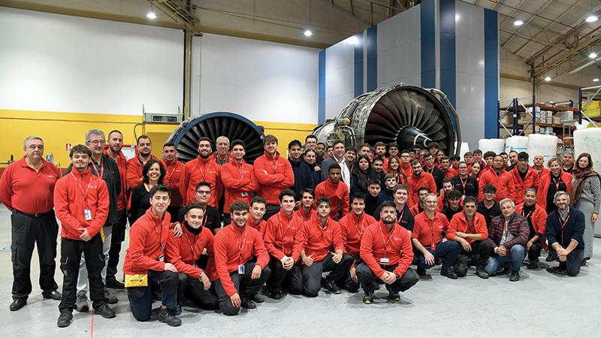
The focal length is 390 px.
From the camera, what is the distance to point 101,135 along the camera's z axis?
3523mm

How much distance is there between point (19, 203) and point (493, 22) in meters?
12.4

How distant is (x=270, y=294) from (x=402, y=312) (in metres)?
1.27

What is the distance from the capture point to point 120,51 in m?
13.5

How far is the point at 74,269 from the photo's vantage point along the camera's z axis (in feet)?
10.2

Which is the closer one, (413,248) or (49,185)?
(49,185)

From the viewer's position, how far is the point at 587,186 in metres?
5.11

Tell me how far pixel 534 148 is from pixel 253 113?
9851 mm

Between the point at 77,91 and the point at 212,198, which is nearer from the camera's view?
the point at 212,198

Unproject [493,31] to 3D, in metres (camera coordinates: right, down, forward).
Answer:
(5.72, -4.07, 11.45)

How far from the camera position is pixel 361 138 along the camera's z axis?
6484 mm

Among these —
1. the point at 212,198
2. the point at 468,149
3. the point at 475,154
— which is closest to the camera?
the point at 212,198

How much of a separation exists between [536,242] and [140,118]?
12.6m

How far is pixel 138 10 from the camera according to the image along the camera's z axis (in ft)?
44.7

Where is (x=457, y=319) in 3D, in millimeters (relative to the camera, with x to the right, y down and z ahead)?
(1306, 1250, 3197)

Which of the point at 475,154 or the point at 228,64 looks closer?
the point at 475,154

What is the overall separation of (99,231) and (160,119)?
409 inches

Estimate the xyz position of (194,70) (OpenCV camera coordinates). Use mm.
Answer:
(-3982, -3701, 14438)

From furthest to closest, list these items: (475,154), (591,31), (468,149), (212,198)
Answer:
(591,31) → (468,149) → (475,154) → (212,198)

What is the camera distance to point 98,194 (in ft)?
10.6

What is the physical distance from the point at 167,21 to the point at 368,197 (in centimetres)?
1233

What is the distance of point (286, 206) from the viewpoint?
12.8ft

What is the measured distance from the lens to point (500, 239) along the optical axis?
4641mm
